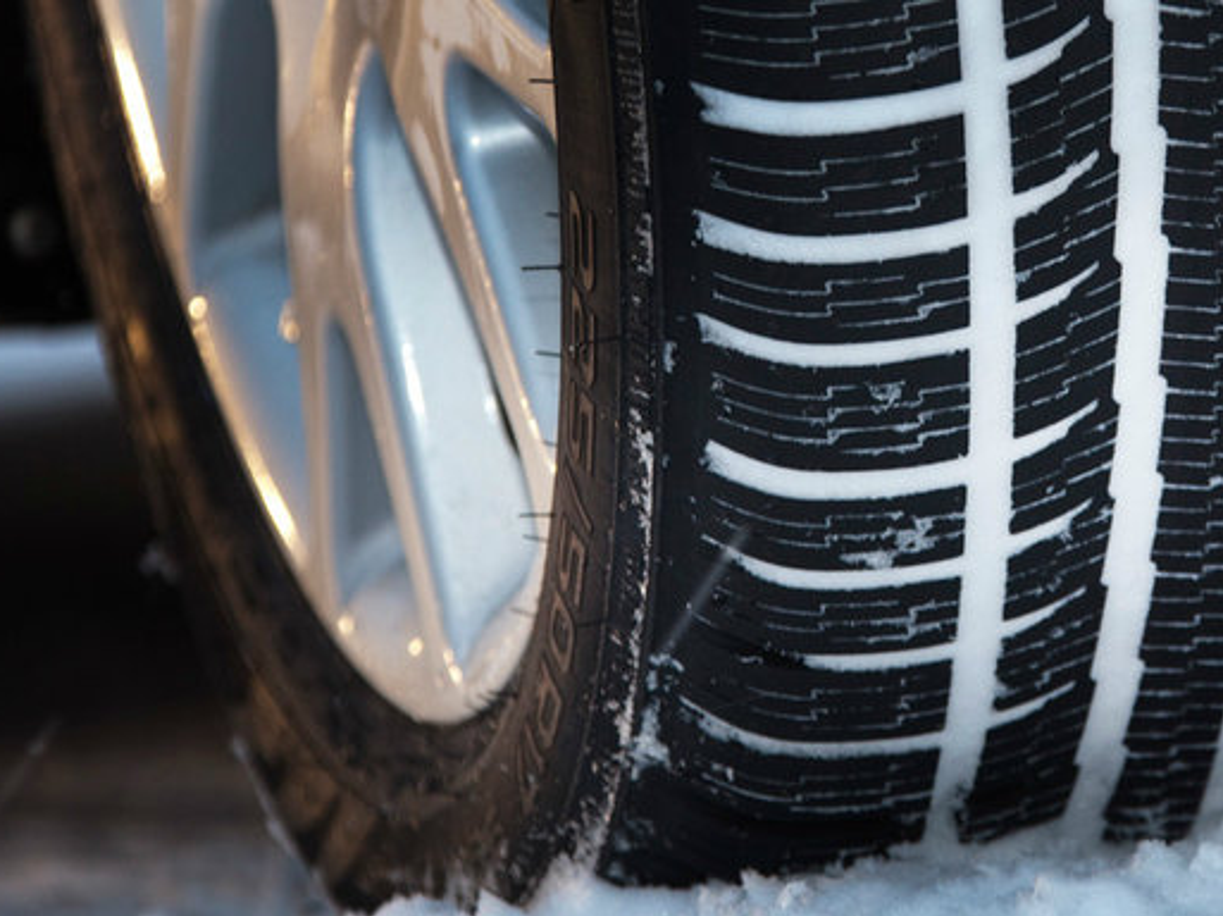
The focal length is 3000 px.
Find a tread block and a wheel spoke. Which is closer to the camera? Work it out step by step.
Tread block: at (837, 180), depth ~ 54.7 cm
Wheel spoke: at (432, 394), depth ~ 71.6 cm
Comparison: 54.7 < 71.6
Closer: tread block
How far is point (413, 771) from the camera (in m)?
0.70
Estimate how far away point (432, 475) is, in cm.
70.9
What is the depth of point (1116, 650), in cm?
60.9
